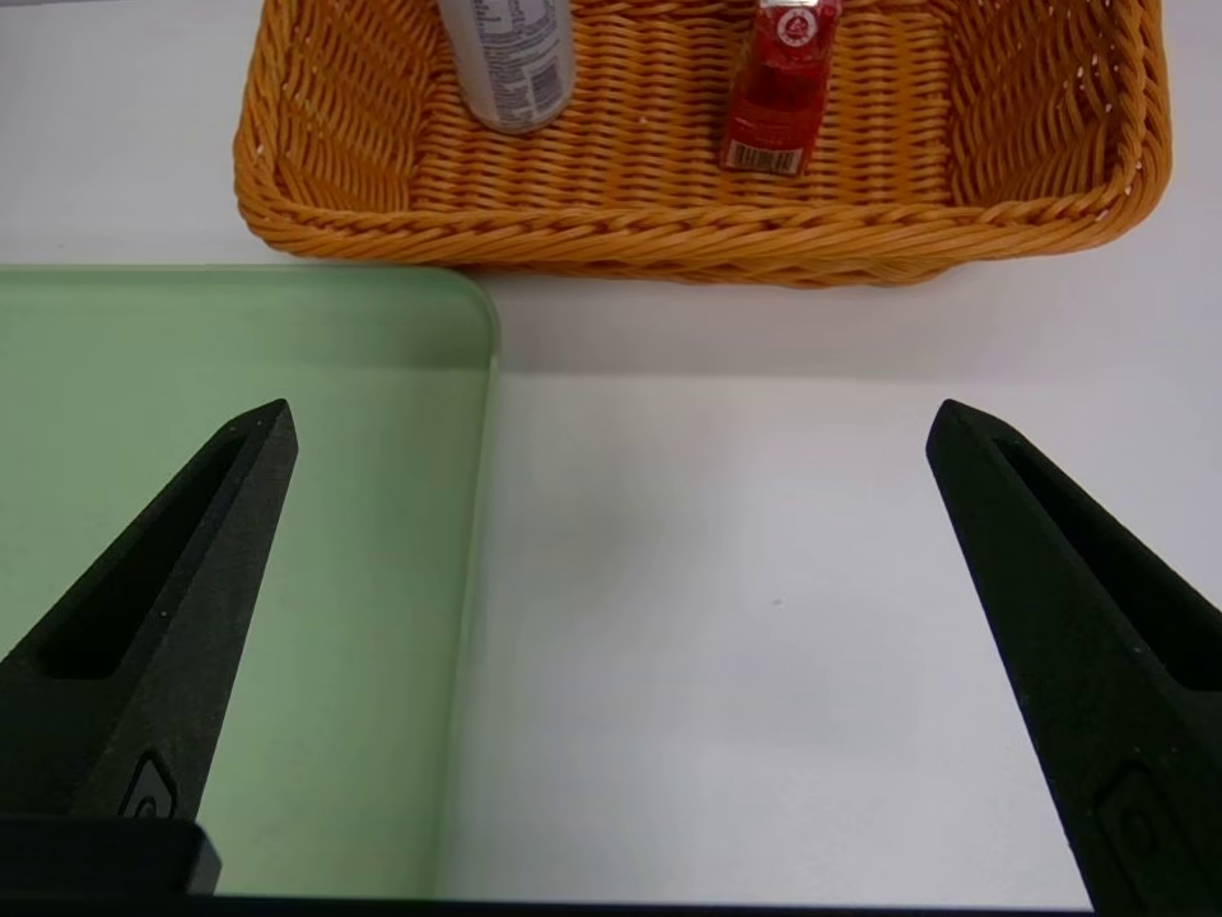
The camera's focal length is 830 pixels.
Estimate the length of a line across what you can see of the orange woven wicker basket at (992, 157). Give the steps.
Physical size ≈ 29.2 cm
Edge pixels: (236, 142), (1169, 142)
Size in the image = 1169 - 236 = 933 px
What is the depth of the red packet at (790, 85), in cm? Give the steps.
Physical size ≈ 3.1 cm
Edge pixels: (736, 75), (826, 92)
Size in the image = √((826 - 736)² + (92 - 75)²) = 92 px
Depth = focal length · physical size / size in the image = 830 · 3.1 / 92 = 28.0 cm
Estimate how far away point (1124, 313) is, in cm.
31.3
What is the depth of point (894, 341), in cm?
32.3
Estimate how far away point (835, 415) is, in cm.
31.8
